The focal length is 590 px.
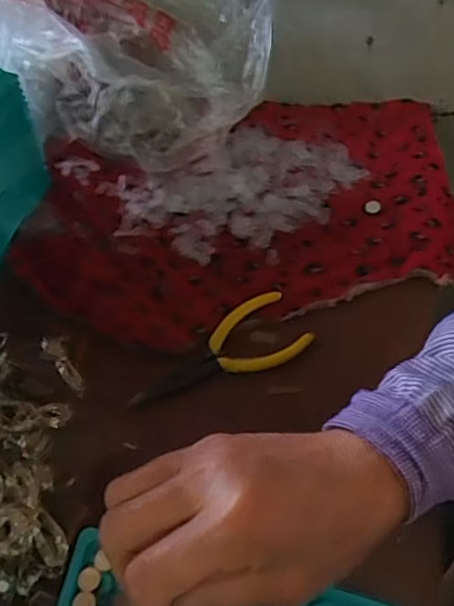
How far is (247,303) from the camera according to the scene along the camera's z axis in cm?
40.6

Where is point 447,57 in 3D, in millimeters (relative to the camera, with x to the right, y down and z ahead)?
(188, -207, 511)

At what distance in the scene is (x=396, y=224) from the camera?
0.442m

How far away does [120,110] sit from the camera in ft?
1.655

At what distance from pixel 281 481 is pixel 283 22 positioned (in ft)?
1.305

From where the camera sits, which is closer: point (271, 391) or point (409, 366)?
point (409, 366)

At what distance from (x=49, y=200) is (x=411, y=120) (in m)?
0.321

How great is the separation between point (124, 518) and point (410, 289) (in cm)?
26.0

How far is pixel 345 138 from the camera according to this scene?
518mm

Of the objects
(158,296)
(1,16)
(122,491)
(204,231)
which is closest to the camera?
(122,491)

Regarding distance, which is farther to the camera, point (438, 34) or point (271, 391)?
point (438, 34)

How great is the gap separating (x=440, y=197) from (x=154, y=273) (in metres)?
0.232

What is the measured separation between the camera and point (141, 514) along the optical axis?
0.244m

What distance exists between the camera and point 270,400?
1.219ft

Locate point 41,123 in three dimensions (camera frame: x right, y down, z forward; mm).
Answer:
(-162, -156, 531)

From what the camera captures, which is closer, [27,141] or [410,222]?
[410,222]

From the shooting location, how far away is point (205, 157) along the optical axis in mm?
516

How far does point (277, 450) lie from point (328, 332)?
151mm

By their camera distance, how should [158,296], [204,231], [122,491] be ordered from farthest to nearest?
[204,231]
[158,296]
[122,491]

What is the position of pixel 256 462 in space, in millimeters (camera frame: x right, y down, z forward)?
(13, 68, 249)

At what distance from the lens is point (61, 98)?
53.9 centimetres

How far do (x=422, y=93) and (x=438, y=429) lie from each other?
374mm

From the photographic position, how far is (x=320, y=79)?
543 millimetres
